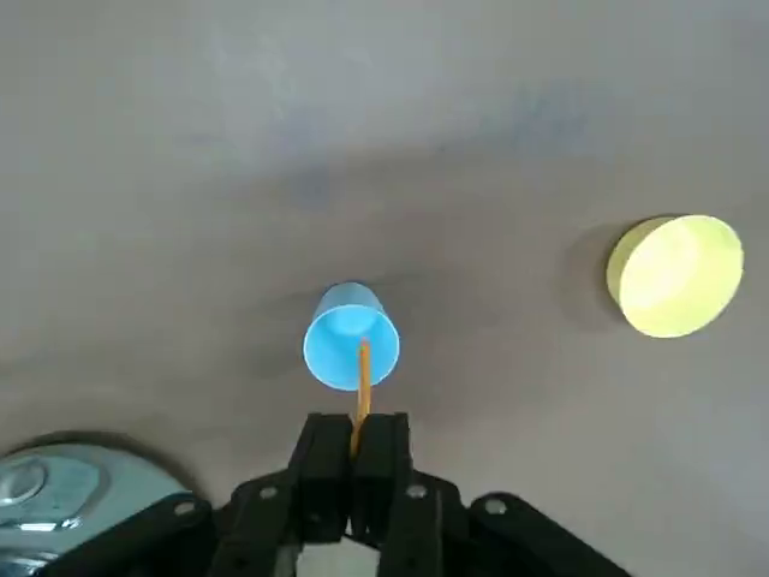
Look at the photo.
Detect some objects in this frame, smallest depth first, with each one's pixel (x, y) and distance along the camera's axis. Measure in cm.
1. blue cup: [349, 314]; 44.3 cm
2. yellow cup: [673, 275]; 46.7 cm

